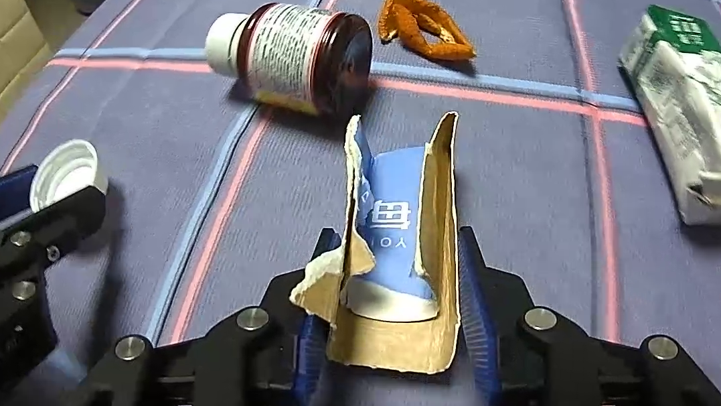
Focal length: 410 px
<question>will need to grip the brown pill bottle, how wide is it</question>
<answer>About 41 mm</answer>
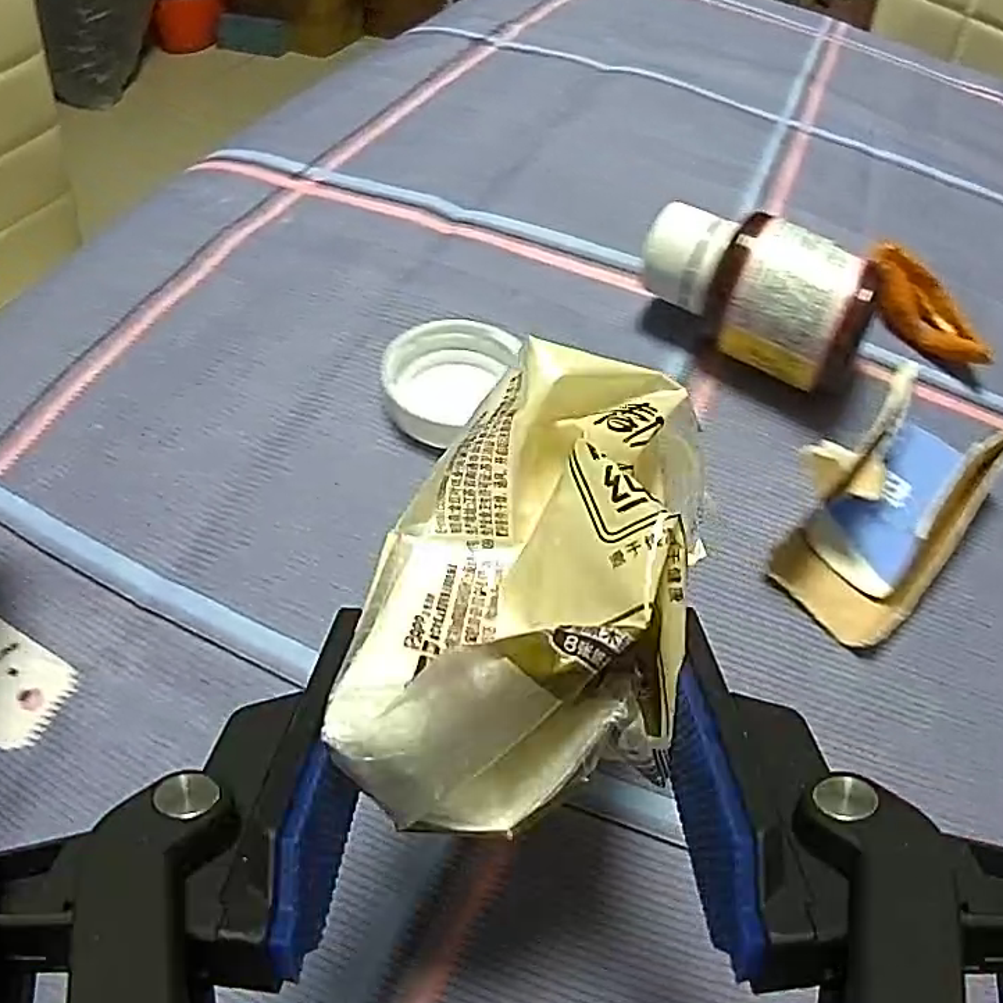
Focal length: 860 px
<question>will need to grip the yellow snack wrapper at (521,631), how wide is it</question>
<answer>About 40 mm</answer>
